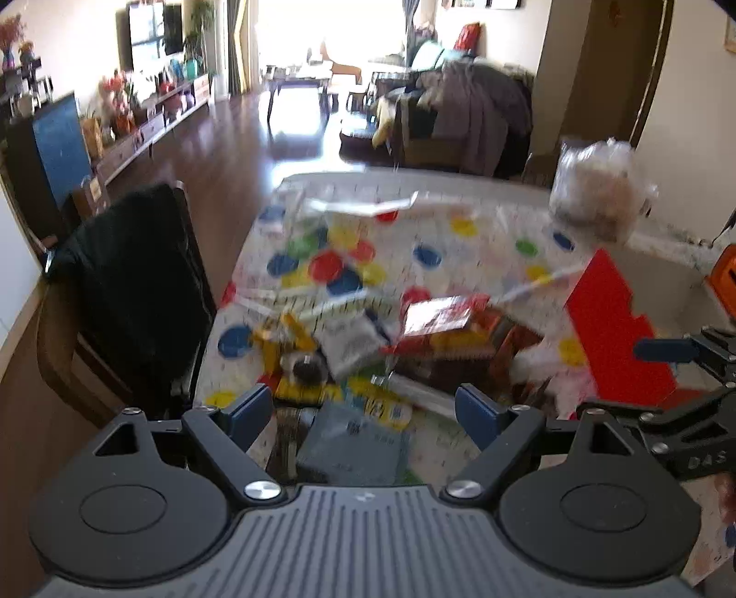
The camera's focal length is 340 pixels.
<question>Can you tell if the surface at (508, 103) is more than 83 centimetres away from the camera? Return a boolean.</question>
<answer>true</answer>
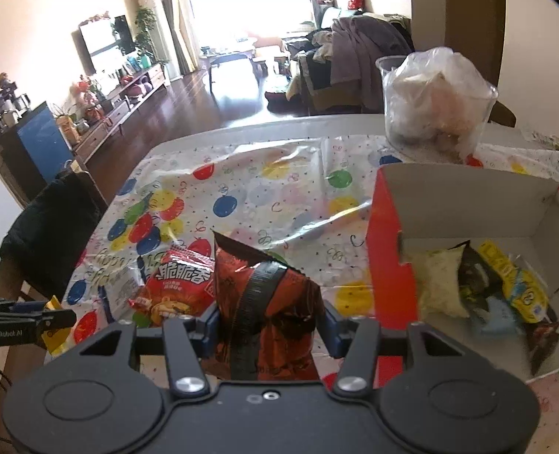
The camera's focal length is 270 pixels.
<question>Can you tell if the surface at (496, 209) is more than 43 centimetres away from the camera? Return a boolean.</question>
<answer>false</answer>
